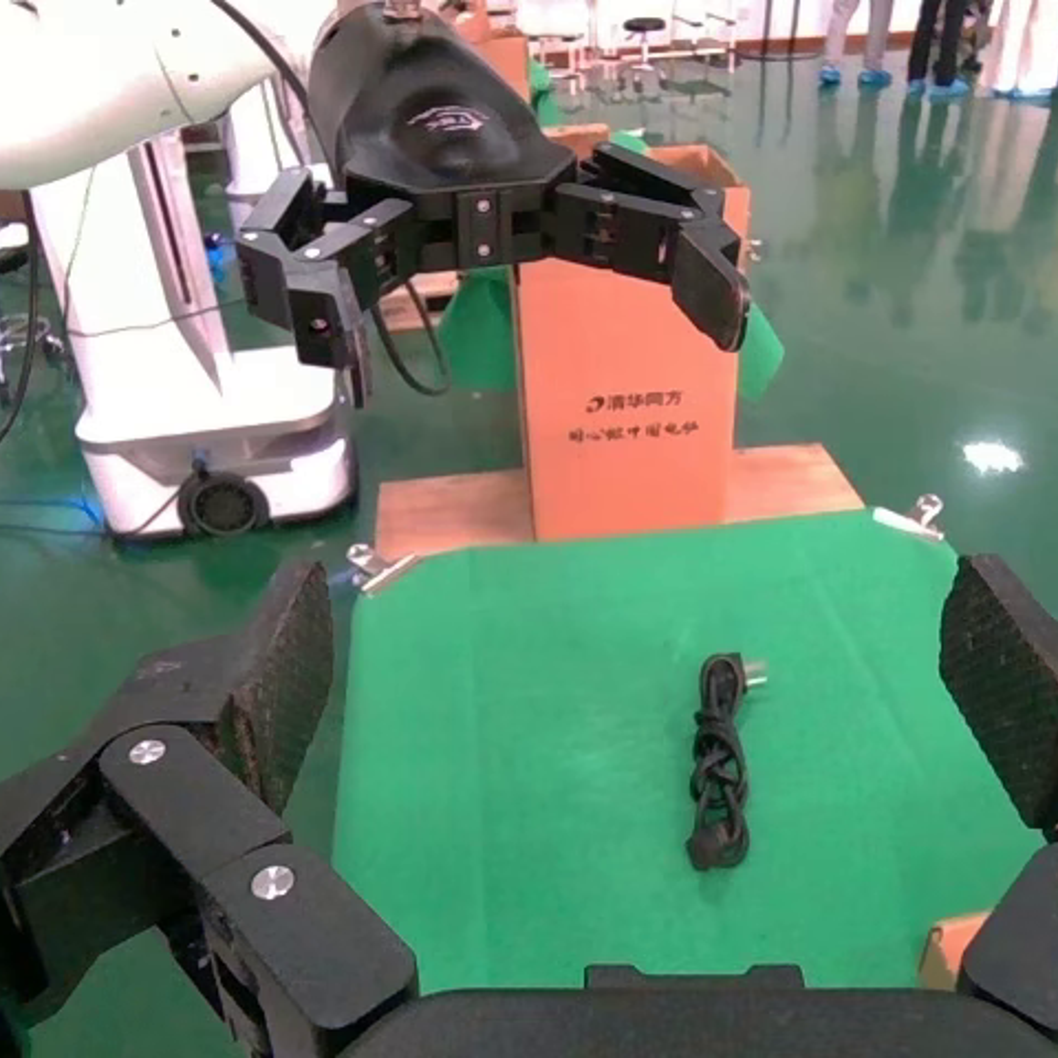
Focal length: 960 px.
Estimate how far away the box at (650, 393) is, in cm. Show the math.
Actual size ≈ 34.7 cm
Endpoints: (523, 402), (734, 388)
Apparent size = √((734 - 523)² + (402 - 388)²) = 211 px
Depth = focal length · actual size / apparent size = 960 · 34.7 / 211 = 157.9 cm
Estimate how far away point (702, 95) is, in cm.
471.3
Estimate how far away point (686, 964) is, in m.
0.58
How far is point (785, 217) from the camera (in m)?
3.28
